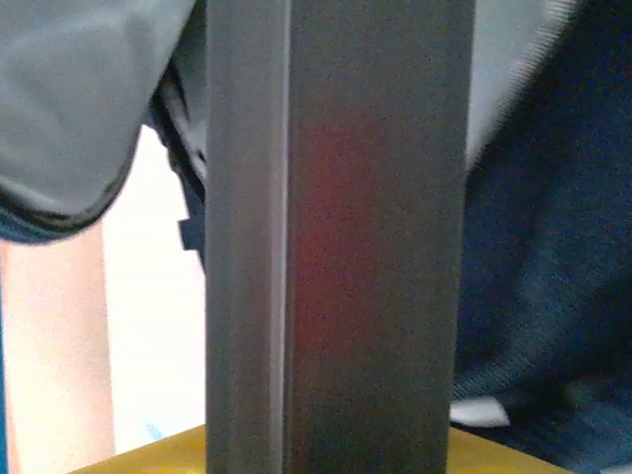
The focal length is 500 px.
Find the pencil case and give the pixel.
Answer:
[565,261]

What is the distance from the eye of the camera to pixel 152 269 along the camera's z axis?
1.789ft

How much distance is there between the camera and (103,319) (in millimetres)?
769

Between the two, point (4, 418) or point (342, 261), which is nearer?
point (342, 261)

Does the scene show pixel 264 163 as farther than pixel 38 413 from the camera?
No

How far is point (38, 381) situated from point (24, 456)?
10.4 cm

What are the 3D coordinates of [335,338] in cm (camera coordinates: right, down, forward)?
(0.2, 1.1, 5.3)

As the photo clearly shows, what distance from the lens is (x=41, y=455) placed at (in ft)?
2.28

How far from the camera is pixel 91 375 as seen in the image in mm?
748

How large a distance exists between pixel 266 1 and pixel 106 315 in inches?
29.12

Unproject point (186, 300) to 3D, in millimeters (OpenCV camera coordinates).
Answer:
(-121, 59, 465)

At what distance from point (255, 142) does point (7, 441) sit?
80.5 centimetres

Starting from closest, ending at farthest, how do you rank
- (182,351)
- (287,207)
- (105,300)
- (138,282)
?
(287,207) → (182,351) → (138,282) → (105,300)

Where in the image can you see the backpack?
(596, 210)

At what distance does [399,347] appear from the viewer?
0.180 ft

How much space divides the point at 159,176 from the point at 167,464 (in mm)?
483

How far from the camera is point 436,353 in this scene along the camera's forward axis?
0.183ft

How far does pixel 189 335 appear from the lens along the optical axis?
1.508 ft

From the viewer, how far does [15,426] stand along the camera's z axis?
2.235 ft
